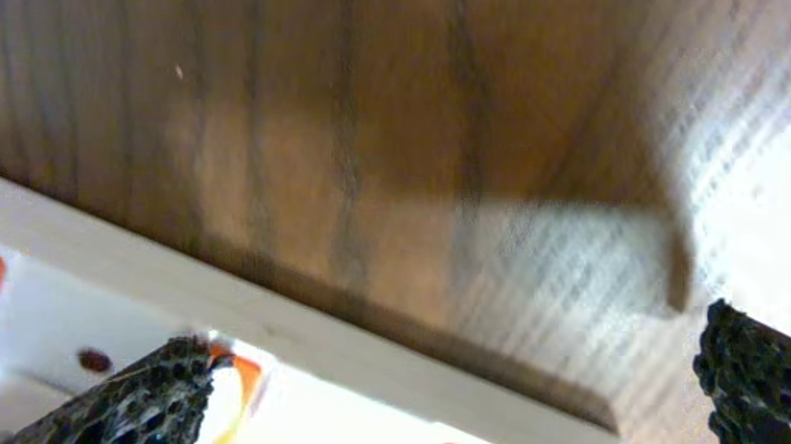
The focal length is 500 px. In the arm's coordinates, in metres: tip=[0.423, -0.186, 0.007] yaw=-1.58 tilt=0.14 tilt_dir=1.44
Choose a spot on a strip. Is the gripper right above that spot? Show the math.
Strip: at (327, 390)
Spot straight below the gripper: (440, 318)
Offset right in the image ≈ -0.019 m
Offset up in the image ≈ -0.005 m
Image right, in the arm's axes = (cos(yaw), sin(yaw)) = (cos(-1.58), sin(-1.58)) = (-0.009, -1.000)
Image up, in the arm's axes = (-sin(yaw), cos(yaw)) = (1.000, -0.009)
Move = offset right × image right + offset up × image up = -0.019 × (-0.009, -1.000) + (-0.005) × (1.000, -0.009) = (-0.005, 0.019) m
Goal = tip + move = (0.423, -0.186) + (-0.005, 0.019) = (0.418, -0.167) m
Distance to move = √((-0.005)² + 0.019²) = 0.01965 m
Lined up (within 0.02 m)? 0.01965 < 0.02, so yes
